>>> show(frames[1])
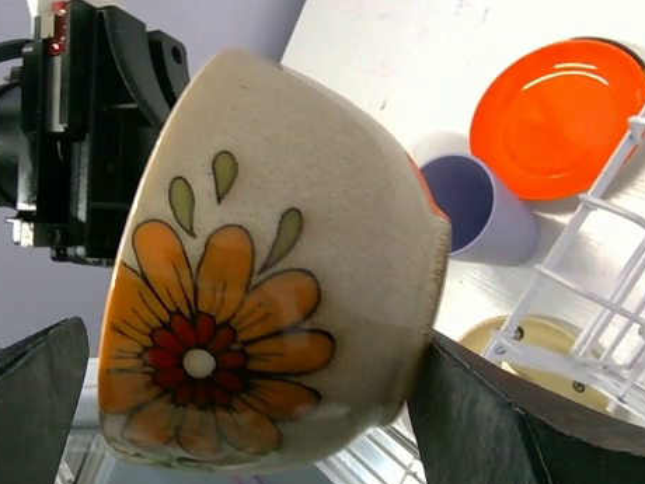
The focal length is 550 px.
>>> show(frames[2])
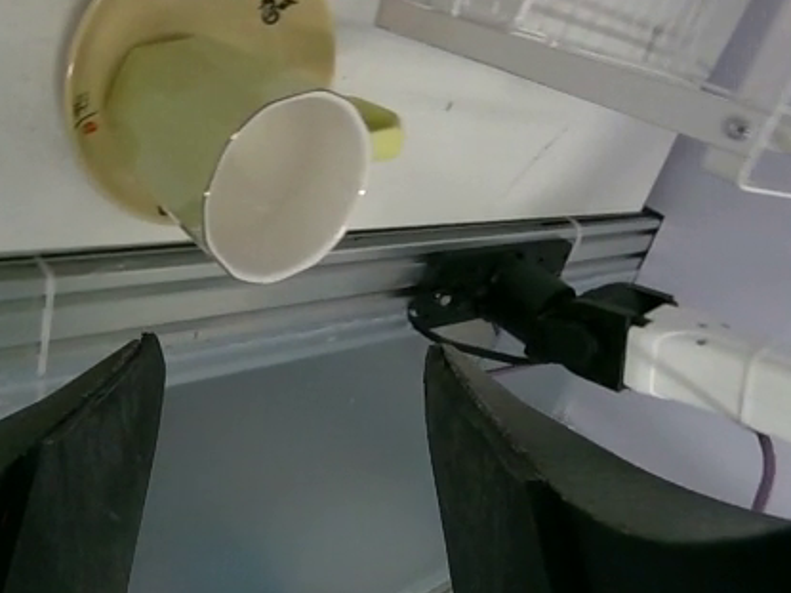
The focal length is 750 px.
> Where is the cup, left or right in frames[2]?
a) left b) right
a) left
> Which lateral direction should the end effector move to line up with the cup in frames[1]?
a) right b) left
a) right
